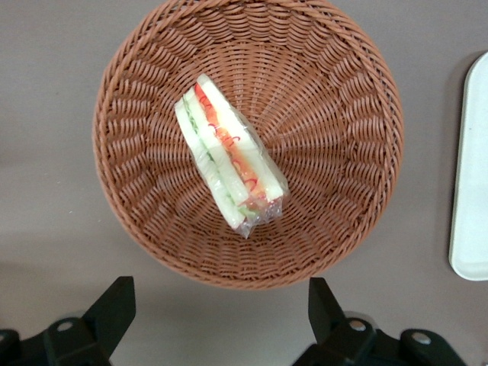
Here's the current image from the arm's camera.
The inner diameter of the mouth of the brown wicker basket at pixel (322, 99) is 275 mm.
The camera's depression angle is 74 degrees.
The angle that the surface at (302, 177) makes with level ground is 4 degrees.
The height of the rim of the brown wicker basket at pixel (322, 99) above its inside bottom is 46 mm.
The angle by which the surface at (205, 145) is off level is 46 degrees.
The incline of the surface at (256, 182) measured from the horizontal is 38 degrees.
